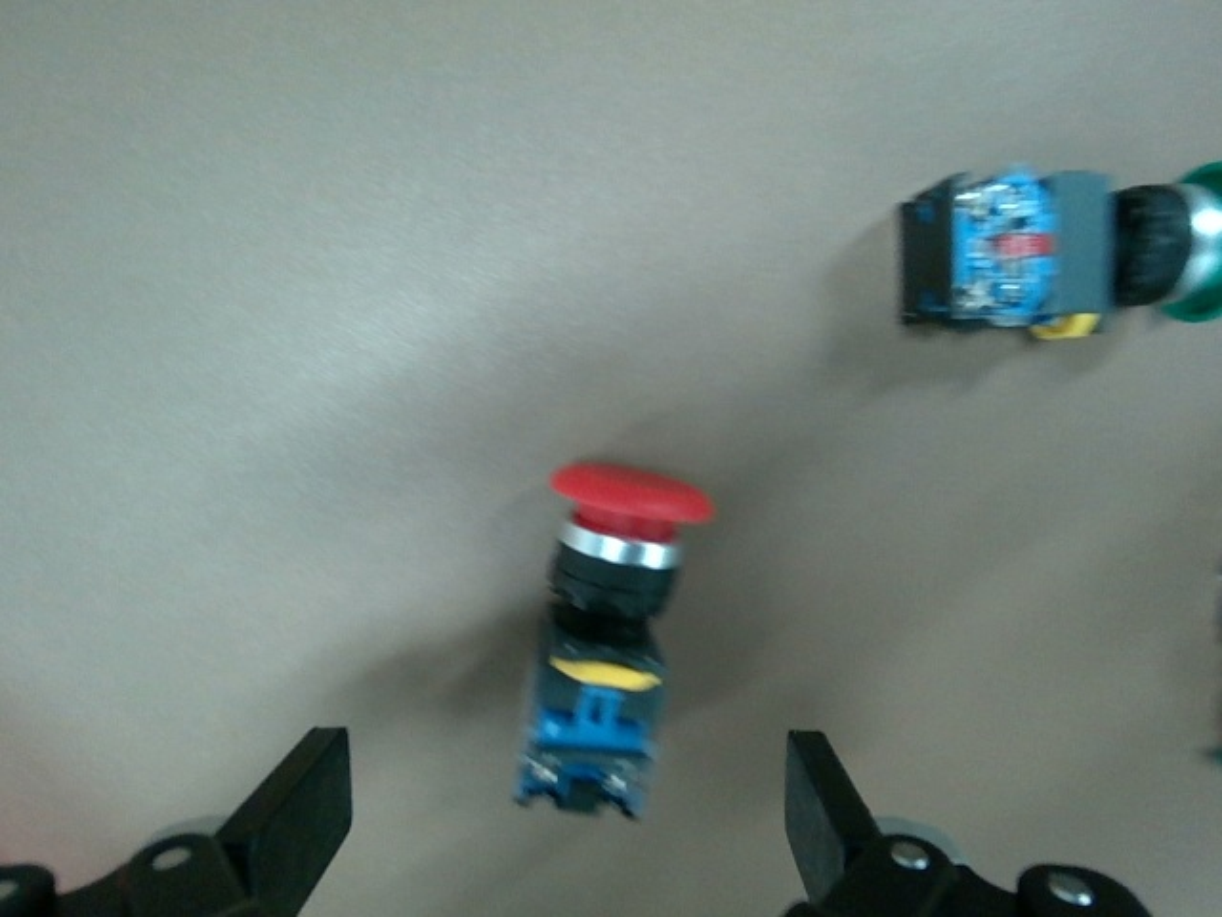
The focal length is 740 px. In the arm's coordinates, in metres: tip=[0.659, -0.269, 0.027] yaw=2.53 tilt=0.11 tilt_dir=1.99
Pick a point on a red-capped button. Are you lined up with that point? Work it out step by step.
Red-capped button: at (608, 640)
Where the gripper would land: (569, 739)
Gap right in the picture: about 0.009 m
Gap up in the picture: about 0.021 m
Picture right, in the arm's axes = (cos(yaw), sin(yaw)) = (cos(2.53), sin(2.53)) = (-0.819, 0.574)
Picture up, in the arm's axes = (-sin(yaw), cos(yaw)) = (-0.574, -0.819)
Move = gap right * picture right + gap up * picture up = 0.009 * (-0.819, 0.574) + 0.021 * (-0.574, -0.819) = (-0.019, -0.012) m
Goal = tip + move = (0.659, -0.269) + (-0.019, -0.012) = (0.640, -0.281) m
Length of the move = sqrt((-0.019)^2 + (-0.012)^2) = 0.022 m
Lined up (within 0.02 m)? 0.022 >= 0.02, so no
